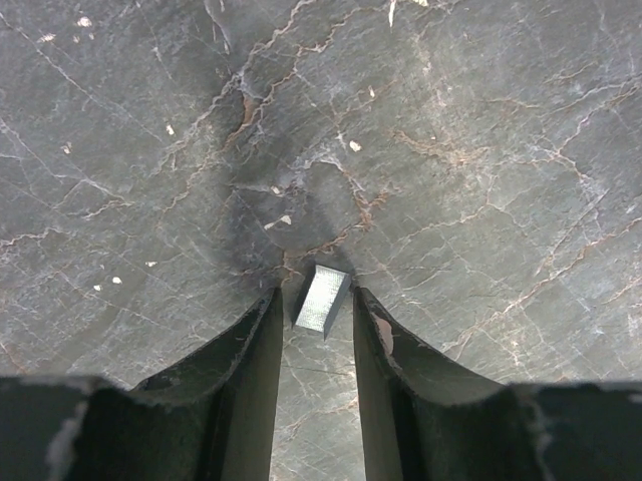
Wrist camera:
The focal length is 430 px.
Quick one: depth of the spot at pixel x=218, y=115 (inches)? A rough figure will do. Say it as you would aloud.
five inches
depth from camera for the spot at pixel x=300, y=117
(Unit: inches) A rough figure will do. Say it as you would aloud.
five inches
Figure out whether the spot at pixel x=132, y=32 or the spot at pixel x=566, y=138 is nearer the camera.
the spot at pixel x=132, y=32
